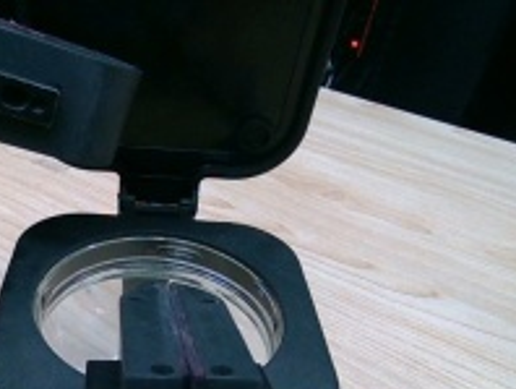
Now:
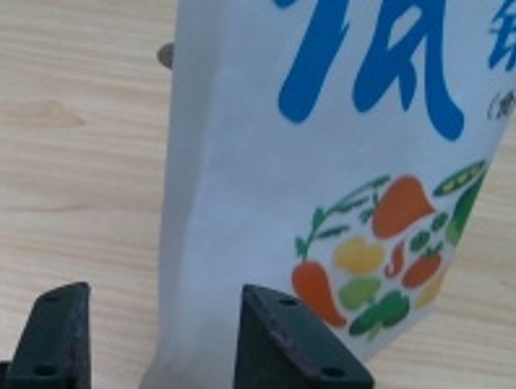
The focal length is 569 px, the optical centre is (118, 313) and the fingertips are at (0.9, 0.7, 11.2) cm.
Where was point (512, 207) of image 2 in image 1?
out of view
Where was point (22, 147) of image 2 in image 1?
[509, 286]
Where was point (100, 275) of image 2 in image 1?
out of view
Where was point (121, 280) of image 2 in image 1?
out of view
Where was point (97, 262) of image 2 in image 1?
out of view
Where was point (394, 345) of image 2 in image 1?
out of view
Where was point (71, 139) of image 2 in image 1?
out of view
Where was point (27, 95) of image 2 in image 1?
[500, 239]
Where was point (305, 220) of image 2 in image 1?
out of view
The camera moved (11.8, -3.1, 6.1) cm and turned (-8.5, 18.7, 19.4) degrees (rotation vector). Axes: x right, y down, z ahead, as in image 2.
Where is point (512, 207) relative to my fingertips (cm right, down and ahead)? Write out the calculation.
Match in image 1: out of view, so can't triangulate
Estimated depth: about 23.7 cm
Right of the camera: about 16.6 cm
Down from the camera: about -4.4 cm
Offset = (right, down, depth) - fingertips = (16.6, -4.4, 23.7) - (0.9, 0.7, 11.2) = (15.7, -5.1, 12.5) cm
Is that point where the fingertips would close? no
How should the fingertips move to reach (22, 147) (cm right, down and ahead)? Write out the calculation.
Match in image 1: (509, 286)
Lens distortion: small
Without the rotation = (509, 286) rotated by (8.5, -18.7, -19.4) degrees = (250, 125)
Disparity in x = 250 - 22 = 228 px
Pixels from centre = 250 - 118 = 132 px
Depth = (focal length * move right - pixels from centre * move ahead) / disparity = (569 * 11.8 - 132 * 6.1) / 228 = (6714.2 - 805.2) / 228 = 5909 / 228 = 25.9 cm
Right of the camera = (x - centre x) * depth / focal length = (22 - 118) * 25.9 / 569 = -4.4 cm
Down from the camera = (y - centre y) * depth / focal length = (147 - 313) * 25.9 / 569 = -7.6 cm
Offset = (right, down, depth) - fingertips = (-4.4, -7.6, 25.9) - (0.9, 0.7, 11.2) = (-5.3, -8.3, 14.7) cm
Is that point where the fingertips would close? no
